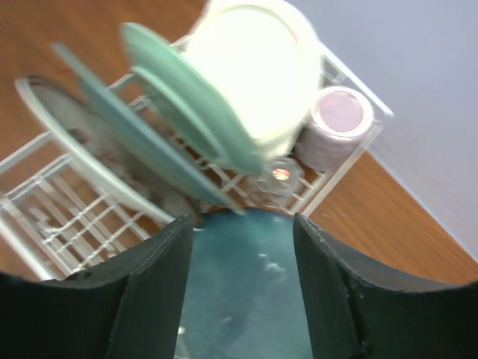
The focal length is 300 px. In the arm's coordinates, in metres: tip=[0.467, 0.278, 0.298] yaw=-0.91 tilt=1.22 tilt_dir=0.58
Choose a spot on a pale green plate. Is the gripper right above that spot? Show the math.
Pale green plate: pixel (196, 110)
Going straight down, the gripper lands at: (210, 254)
Offset right in the image ≈ -0.025 m
Offset up in the image ≈ 0.099 m
Image right, in the arm's axes = (cos(yaw), sin(yaw)) = (cos(-0.91), sin(-0.91)) = (0.614, -0.790)
Image up, in the arm's axes = (-sin(yaw), cos(yaw)) = (0.790, 0.614)
Move = offset right · image right + offset up · image up = -0.025 · (0.614, -0.790) + 0.099 · (0.790, 0.614) = (0.063, 0.081) m
New position = tip + move = (0.467, 0.278) + (0.063, 0.081) = (0.530, 0.359) m
Length of the move = √(0.063² + 0.081²) = 0.103 m
Lined up (within 0.02 m)? 0.103 ≥ 0.02, so no
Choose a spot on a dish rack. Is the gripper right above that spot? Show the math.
Dish rack: pixel (62, 228)
Going straight down, the gripper lands at: (210, 254)
Offset right in the image ≈ -0.186 m
Offset up in the image ≈ 0.038 m
Image right, in the arm's axes = (cos(yaw), sin(yaw)) = (cos(-0.91), sin(-0.91)) = (0.614, -0.790)
Image up, in the arm's axes = (-sin(yaw), cos(yaw)) = (0.790, 0.614)
Move = offset right · image right + offset up · image up = -0.186 · (0.614, -0.790) + 0.038 · (0.790, 0.614) = (-0.084, 0.170) m
New position = tip + move = (0.467, 0.278) + (-0.084, 0.170) = (0.383, 0.448) m
Length of the move = √((-0.084)² + 0.170²) = 0.190 m
Lined up (within 0.02 m)? 0.190 ≥ 0.02, so no
